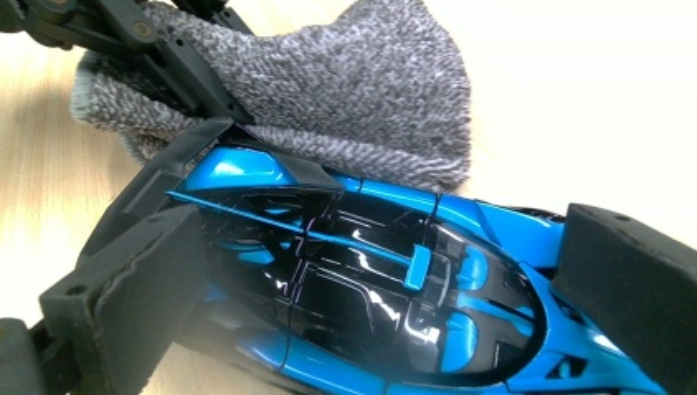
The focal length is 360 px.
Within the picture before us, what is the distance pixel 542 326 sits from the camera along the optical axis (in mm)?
84

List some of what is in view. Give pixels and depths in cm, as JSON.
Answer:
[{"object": "blue-and-black car", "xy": [370, 278], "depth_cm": 8.5}, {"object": "cloth", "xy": [344, 90], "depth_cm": 12.3}]

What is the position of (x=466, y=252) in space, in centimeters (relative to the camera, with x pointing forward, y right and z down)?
(9.4, 3.1, 1.4)

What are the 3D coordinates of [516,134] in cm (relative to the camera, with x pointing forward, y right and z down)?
(15.5, 7.3, -2.7)

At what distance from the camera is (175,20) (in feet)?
0.406

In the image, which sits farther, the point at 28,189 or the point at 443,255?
the point at 28,189

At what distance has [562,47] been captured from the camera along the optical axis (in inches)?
7.51

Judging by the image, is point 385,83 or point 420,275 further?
point 385,83

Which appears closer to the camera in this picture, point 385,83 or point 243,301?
point 243,301

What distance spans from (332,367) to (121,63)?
0.116 m

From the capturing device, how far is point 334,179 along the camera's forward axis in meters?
0.110

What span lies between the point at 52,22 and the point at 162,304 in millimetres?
94

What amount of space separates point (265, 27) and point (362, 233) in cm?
19.0

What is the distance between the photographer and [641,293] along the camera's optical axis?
6.1 centimetres

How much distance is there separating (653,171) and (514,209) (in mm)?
80

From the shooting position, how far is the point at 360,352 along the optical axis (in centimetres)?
8.1

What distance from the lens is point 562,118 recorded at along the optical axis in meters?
0.159

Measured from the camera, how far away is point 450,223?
99 mm
